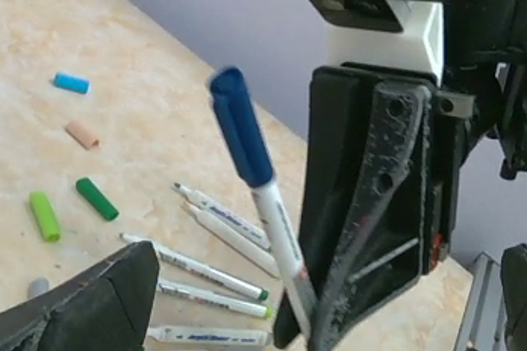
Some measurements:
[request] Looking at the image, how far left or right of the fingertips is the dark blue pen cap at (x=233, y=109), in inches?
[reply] left by 1.2 inches
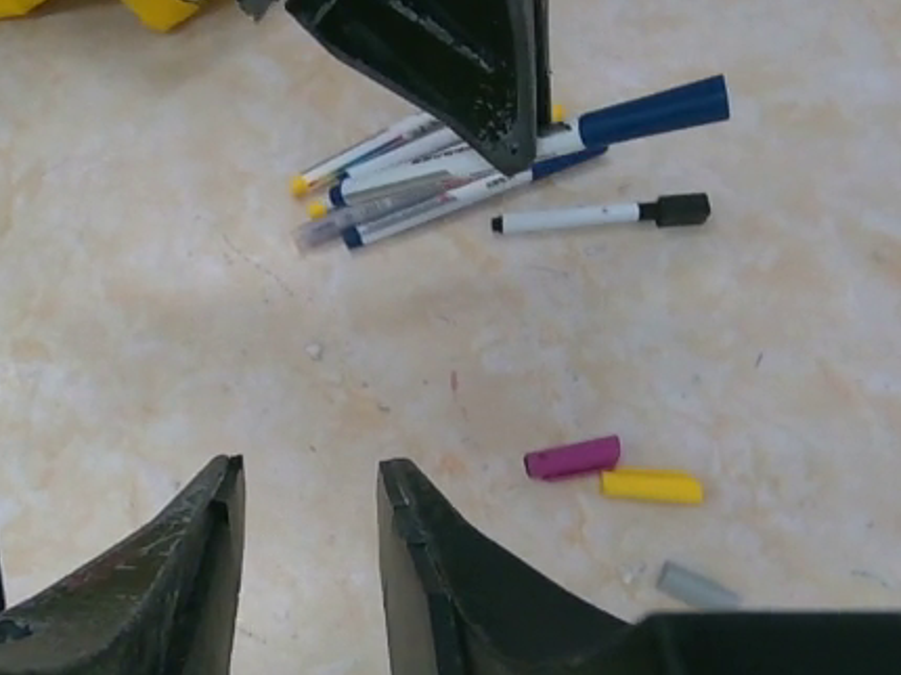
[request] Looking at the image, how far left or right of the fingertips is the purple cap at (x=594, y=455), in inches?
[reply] right by 4.6 inches
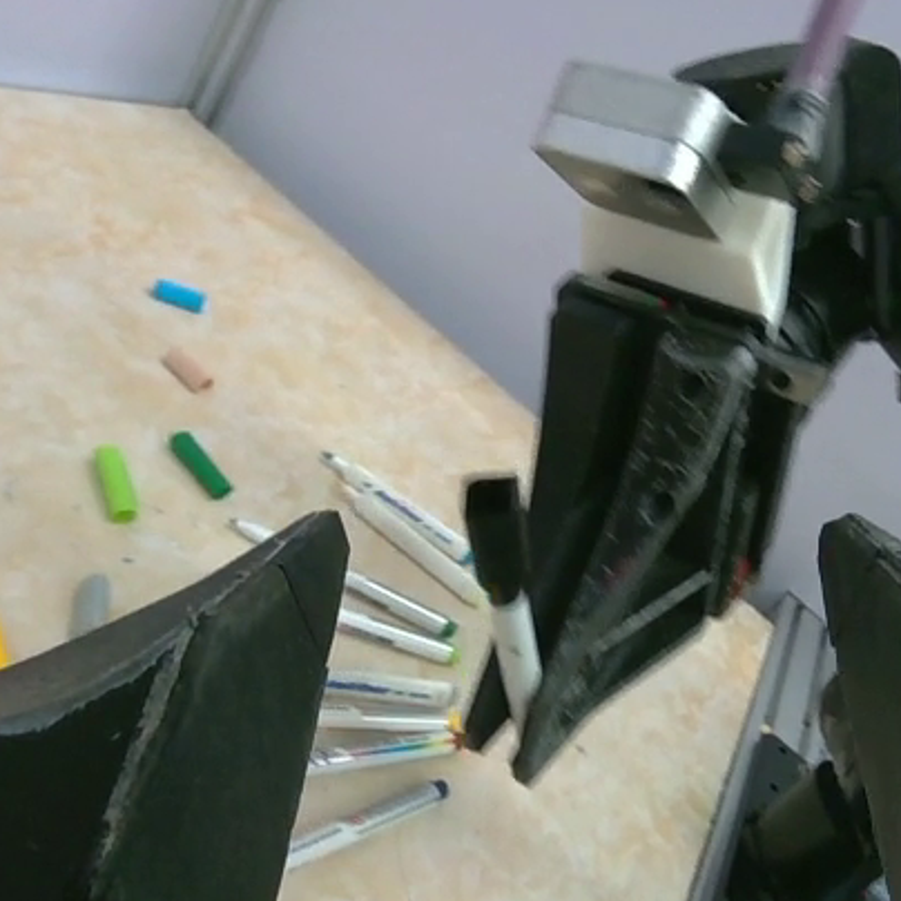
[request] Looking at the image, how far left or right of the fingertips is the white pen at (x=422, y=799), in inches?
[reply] left by 2.8 inches
